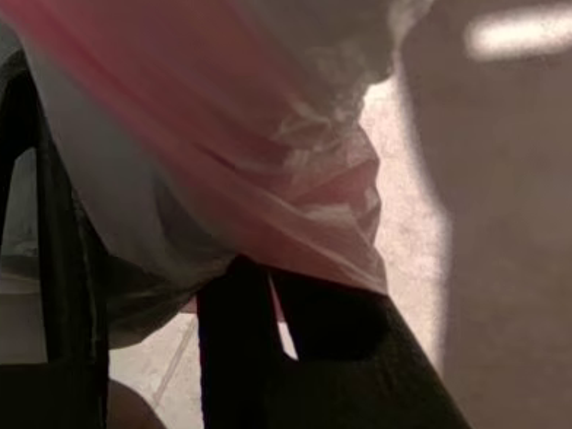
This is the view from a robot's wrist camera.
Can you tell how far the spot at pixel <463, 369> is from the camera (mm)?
491 mm
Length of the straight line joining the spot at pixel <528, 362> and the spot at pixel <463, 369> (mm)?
29 mm
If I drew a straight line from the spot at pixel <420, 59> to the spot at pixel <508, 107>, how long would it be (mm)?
40 mm
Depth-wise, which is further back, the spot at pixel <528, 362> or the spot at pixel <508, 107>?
the spot at pixel <528, 362>
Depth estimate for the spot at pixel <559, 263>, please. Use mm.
446 mm
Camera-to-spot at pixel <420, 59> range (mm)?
392 mm
